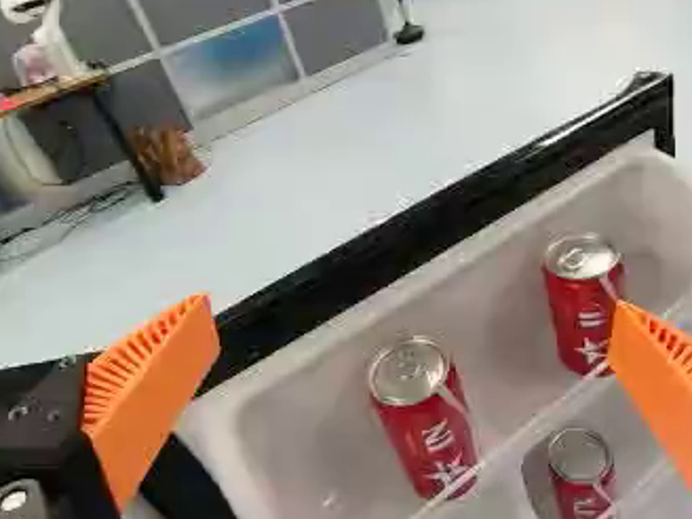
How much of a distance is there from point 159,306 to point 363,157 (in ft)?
3.922

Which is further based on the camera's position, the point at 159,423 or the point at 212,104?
the point at 212,104

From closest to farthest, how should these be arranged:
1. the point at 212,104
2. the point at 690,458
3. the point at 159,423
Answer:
the point at 690,458 → the point at 159,423 → the point at 212,104

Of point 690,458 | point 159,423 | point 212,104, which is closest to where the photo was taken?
point 690,458

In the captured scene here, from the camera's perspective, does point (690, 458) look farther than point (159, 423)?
No

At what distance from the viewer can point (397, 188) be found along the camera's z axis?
7.195 ft

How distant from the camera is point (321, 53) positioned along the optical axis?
3865 millimetres

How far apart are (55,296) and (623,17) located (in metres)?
3.716

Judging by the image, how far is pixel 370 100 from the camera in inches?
131.88

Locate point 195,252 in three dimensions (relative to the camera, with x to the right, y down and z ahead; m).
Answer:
(-0.650, -0.040, 2.345)

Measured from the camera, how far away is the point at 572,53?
286.2 centimetres

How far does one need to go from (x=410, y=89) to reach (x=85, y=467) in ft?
11.172

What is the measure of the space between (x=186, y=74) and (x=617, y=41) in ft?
9.198

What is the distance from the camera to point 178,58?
3358 millimetres

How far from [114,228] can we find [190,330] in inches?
115.57

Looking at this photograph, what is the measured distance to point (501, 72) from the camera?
2.985 metres

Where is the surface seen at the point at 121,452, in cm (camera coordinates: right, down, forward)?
(-5.4, 4.7, 14.0)

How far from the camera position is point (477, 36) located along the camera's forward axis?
3.858 m

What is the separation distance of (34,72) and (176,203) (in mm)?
977

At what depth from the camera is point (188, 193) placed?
9.780 feet

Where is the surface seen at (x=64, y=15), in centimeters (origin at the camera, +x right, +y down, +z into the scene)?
(-159.5, -139.4, 295.6)

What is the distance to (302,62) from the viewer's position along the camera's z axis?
381.1 cm
